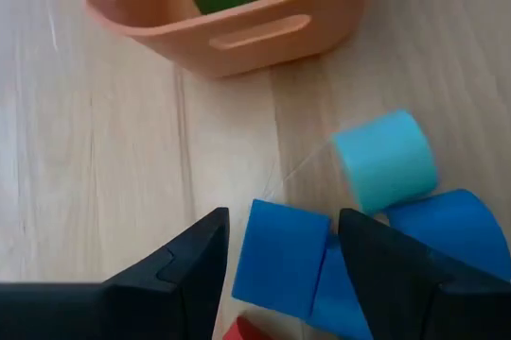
the blue block distance from viewpoint: 4 in
the light blue cylinder camera range: 4 in
